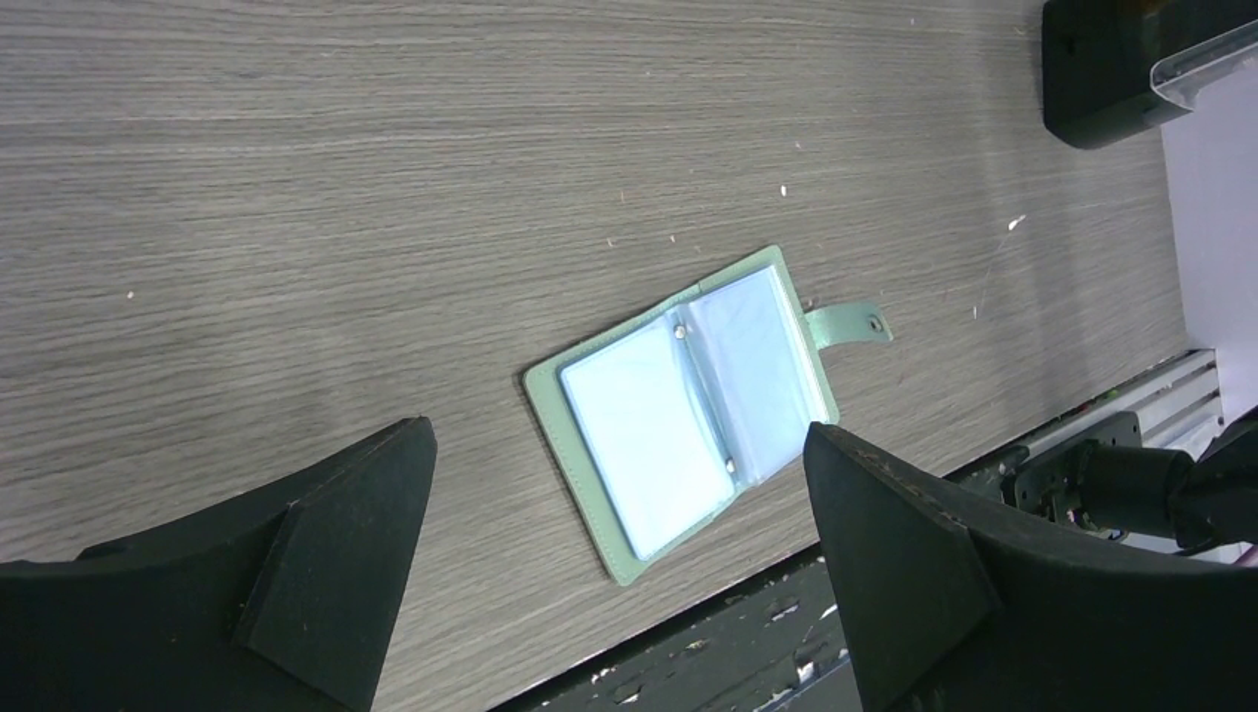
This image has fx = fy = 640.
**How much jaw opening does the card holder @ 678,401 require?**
approx. 9.8 centimetres

